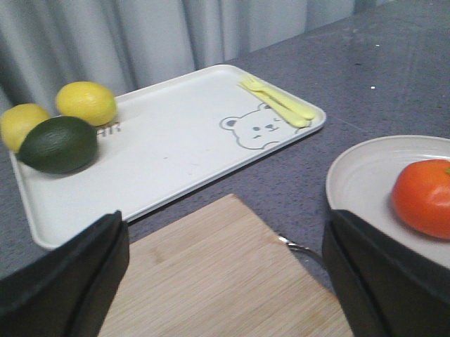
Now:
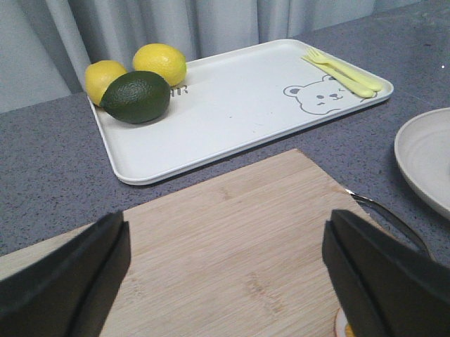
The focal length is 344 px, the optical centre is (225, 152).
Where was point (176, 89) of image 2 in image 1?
[107, 127]
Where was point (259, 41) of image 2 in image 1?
[195, 66]
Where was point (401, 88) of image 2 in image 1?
[334, 114]
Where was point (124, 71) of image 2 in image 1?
[45, 117]
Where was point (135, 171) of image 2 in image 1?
[59, 234]
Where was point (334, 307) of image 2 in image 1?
out of view
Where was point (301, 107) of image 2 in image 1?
[238, 141]
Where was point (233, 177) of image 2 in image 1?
[166, 235]
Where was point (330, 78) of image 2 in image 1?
[265, 106]
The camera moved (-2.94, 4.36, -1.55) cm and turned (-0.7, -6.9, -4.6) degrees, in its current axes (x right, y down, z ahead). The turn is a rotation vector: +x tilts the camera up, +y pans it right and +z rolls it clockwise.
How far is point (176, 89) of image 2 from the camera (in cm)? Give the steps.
Same point in image 1: (107, 127)
Lens distortion: small
Without the rotation = (107, 127) rotated by (0.7, 6.9, 4.6) degrees = (154, 116)
Disparity in y = 116 - 89 = 27 px
Pixels from centre = 116 - 152 = -36 px
Depth = (focal length * move down - pixels from centre * move ahead) / disparity = (344 * 4.36 - (-36) * (-1.55)) / 27 = (1499.84 - 55.8) / 27 = 1444.04 / 27 = 53.5 cm
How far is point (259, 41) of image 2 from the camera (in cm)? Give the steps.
Same point in image 1: (195, 66)
Lens distortion: small
Without the rotation = (195, 66) rotated by (0.7, 6.9, 4.6) degrees = (244, 61)
Disparity in y = 61 - 41 = 20 px
Pixels from centre = 61 - 152 = -91 px
Depth = (focal length * move down - pixels from centre * move ahead) / disparity = (344 * 4.36 - (-91) * (-1.55)) / 20 = (1499.84 - 141.05) / 20 = 1358.79 / 20 = 67.9 cm
